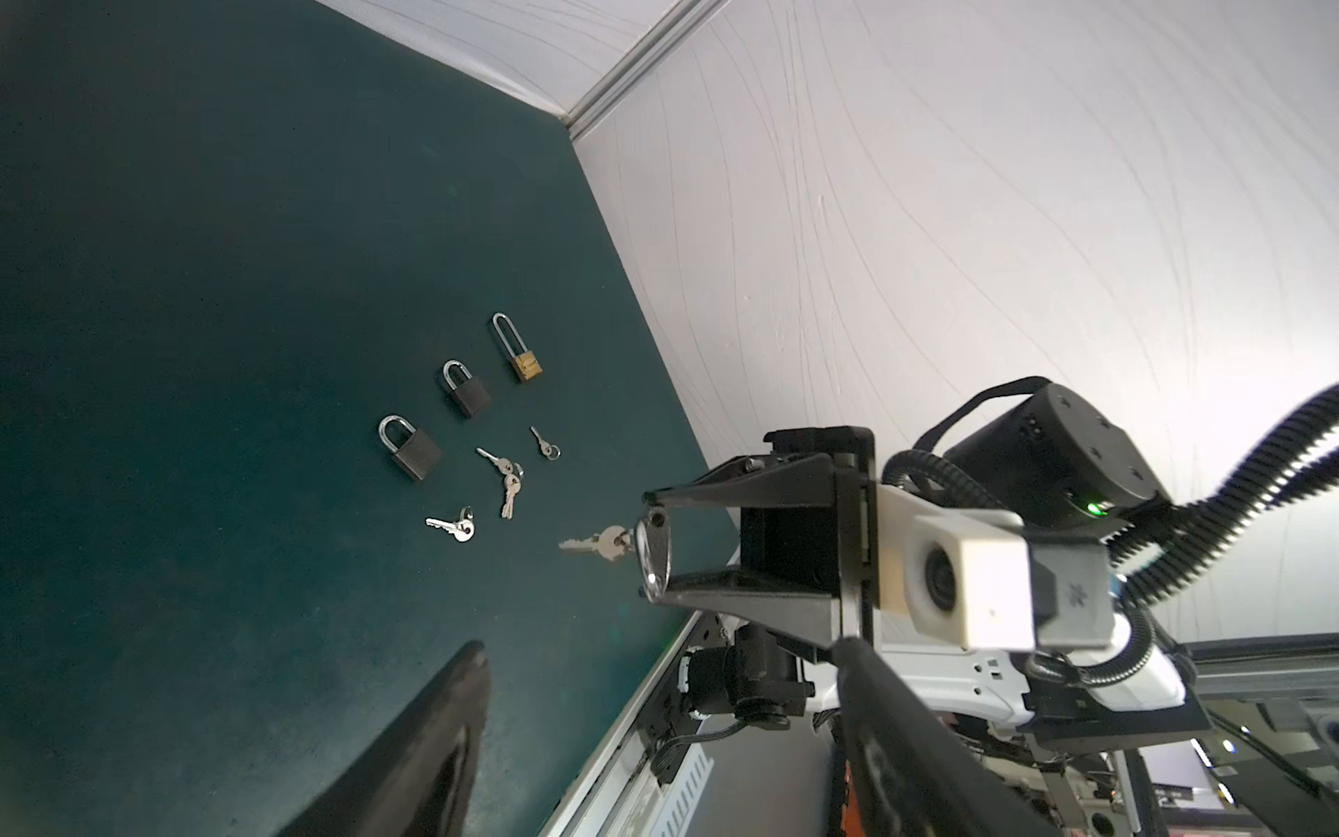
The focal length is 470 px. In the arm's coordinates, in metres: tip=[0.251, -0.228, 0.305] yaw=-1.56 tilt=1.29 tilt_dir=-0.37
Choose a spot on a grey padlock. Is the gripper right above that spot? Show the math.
Grey padlock: pixel (409, 451)
Going straight down, the gripper lands at: (199, 739)
Error right in the image ≈ 0.047 m
Error up in the image ≈ 0.176 m
Image right, in the arm's axes = (cos(yaw), sin(yaw)) = (cos(-1.56), sin(-1.56)) = (0.011, -1.000)
Image up, in the arm's axes = (-sin(yaw), cos(yaw)) = (1.000, 0.011)
Move = error right * image right + error up * image up = 0.047 * (0.011, -1.000) + 0.176 * (1.000, 0.011) = (0.177, -0.045) m
Goal = tip + move = (0.251, -0.228) + (0.177, -0.045) = (0.428, -0.273) m
Distance to move = sqrt(0.177^2 + (-0.045)^2) = 0.183 m
Lined up (within 0.02 m)? 0.183 >= 0.02, so no
